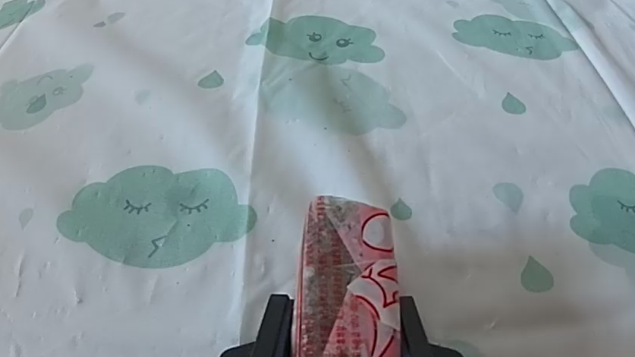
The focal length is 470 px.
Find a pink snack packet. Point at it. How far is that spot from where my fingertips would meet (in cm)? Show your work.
Where the fingertips would meet: pixel (339, 314), depth ≈ 12.9 cm
Pink snack packet: pixel (347, 296), depth ≈ 10.1 cm
Ahead = object depth - fingertip depth = 10.1 - 12.9 = -2.8 cm
Right of the fingertips ≈ 0.1 cm
Down from the fingertips ≈ -1.2 cm
Straight-line distance = sqrt(ahead^2 + right^2 + down^2) = sqrt((-2.8)^2 + 0.1^2 + (-1.2)^2) = 3.0 cm
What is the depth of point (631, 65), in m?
0.222
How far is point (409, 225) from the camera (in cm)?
15.1
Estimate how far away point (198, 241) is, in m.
0.146
